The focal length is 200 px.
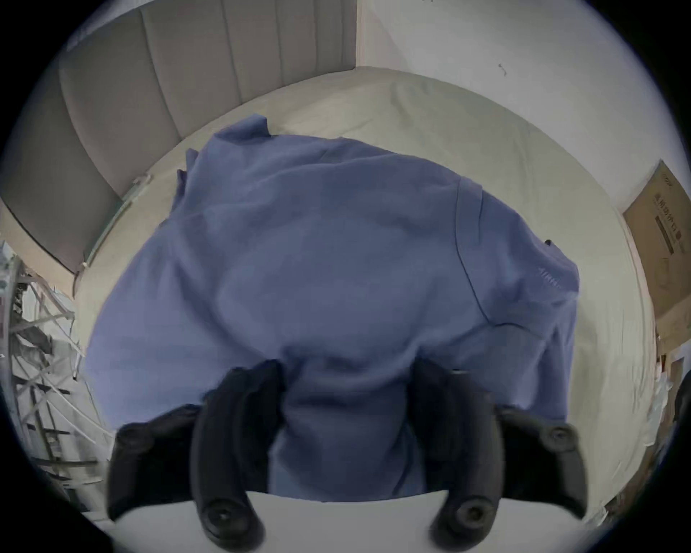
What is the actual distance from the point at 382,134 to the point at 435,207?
119mm

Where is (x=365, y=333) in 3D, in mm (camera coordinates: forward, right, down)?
(133, 13, 37)

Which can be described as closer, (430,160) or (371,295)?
(371,295)

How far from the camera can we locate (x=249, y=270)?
0.148 meters

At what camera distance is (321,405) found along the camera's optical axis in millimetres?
116

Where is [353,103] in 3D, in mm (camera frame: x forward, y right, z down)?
(257, 13, -285)

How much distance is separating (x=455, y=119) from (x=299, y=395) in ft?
1.446

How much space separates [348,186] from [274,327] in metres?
0.133

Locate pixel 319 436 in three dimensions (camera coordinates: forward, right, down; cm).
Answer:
(10.3, -1.7, 10.0)

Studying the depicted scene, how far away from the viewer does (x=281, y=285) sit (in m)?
0.145

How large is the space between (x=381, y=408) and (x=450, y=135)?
1.066 feet

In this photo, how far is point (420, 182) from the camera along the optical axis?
0.175 m

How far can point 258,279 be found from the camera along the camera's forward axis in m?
0.146

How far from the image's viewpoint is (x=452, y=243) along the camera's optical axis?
0.155 meters

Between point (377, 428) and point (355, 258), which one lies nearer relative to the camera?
point (377, 428)

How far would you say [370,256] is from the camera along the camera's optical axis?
0.152 meters

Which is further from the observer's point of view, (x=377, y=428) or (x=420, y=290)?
(x=420, y=290)

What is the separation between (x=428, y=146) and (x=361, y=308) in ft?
0.660

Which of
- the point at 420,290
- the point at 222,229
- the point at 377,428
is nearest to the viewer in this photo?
the point at 377,428

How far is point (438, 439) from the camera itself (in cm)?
7.6

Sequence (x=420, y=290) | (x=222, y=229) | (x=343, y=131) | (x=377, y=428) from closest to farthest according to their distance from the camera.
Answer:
1. (x=377, y=428)
2. (x=420, y=290)
3. (x=222, y=229)
4. (x=343, y=131)

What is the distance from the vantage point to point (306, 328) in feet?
0.441

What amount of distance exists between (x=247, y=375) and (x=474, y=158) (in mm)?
309
